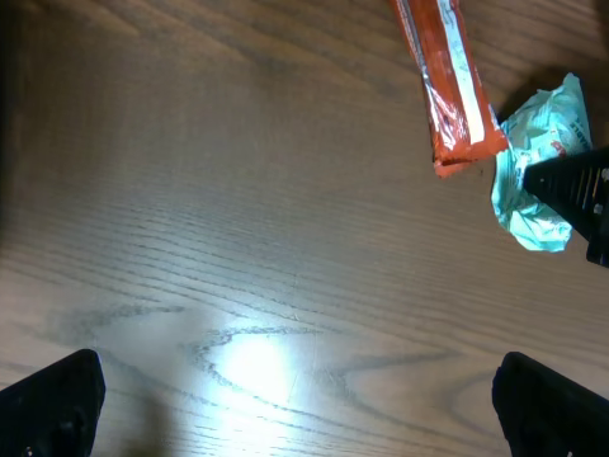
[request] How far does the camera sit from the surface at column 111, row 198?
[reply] 11.4 inches or so.
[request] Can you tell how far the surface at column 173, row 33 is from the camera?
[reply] 10.6 inches or so.
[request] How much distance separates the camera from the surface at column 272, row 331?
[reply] Estimated at 12.7 inches.
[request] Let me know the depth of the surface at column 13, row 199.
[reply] That's 11.1 inches.
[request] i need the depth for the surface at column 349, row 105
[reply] It's 11.5 inches away.
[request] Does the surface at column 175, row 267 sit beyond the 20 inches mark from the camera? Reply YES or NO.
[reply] NO
